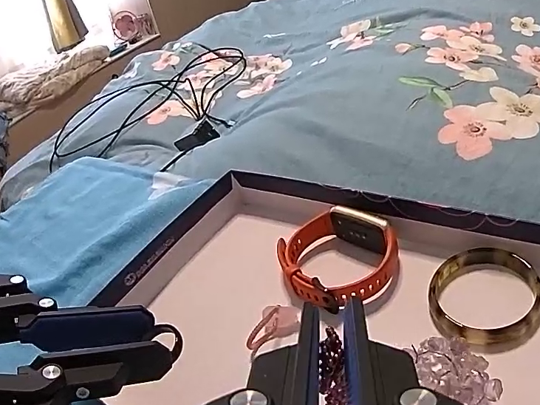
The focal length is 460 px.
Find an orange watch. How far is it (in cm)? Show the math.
Location: (363, 230)
Edge pixels: (292, 288), (390, 229)
Size in the image = sqrt((390 - 292)^2 + (288 - 229)^2) = 114 px
True size ≈ 6.5 cm
Distance from the camera = focal length * true size / size in the image = 460 * 6.5 / 114 = 26.2 cm
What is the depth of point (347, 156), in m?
0.492
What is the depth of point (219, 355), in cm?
23.7
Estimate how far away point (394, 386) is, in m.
0.087
